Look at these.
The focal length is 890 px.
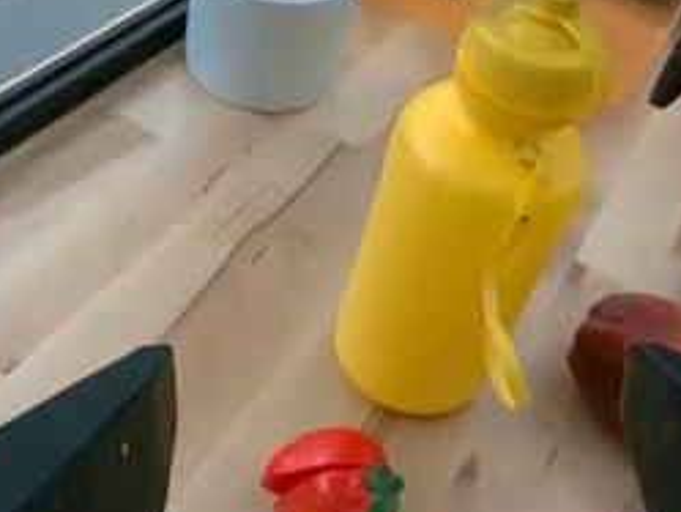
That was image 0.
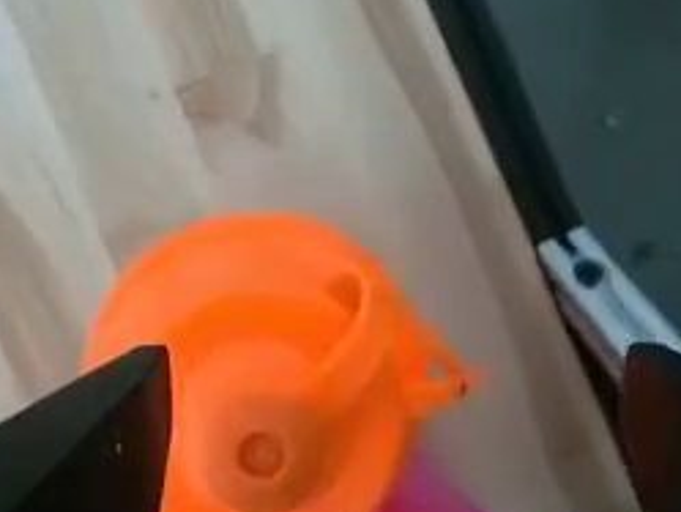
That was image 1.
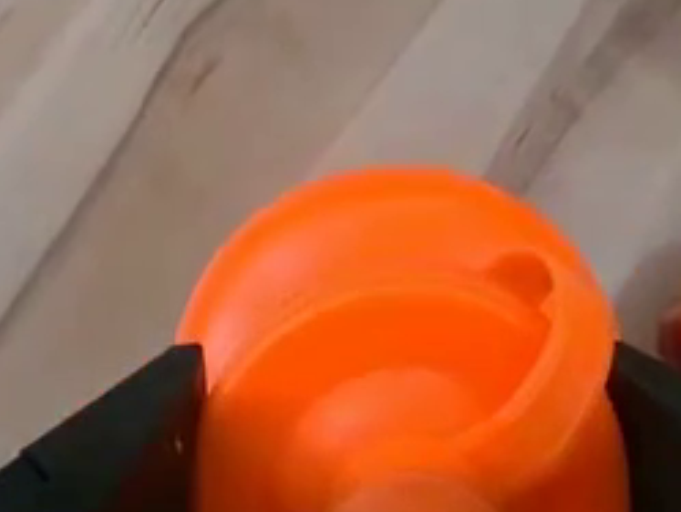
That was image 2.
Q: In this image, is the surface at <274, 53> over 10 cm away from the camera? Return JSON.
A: {"estimate": true}
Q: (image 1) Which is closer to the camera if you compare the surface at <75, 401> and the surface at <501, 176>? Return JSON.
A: {"estimate": "surface at <75, 401>"}
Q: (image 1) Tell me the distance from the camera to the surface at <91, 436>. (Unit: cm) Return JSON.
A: {"estimate_cm": 7.9}
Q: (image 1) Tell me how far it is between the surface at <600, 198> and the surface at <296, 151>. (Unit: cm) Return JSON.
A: {"estimate_cm": 86.8}
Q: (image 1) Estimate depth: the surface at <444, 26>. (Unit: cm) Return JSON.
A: {"estimate_cm": 32.3}
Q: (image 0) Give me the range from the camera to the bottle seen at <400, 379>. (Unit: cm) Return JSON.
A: {"estimate_cm": 37.2}
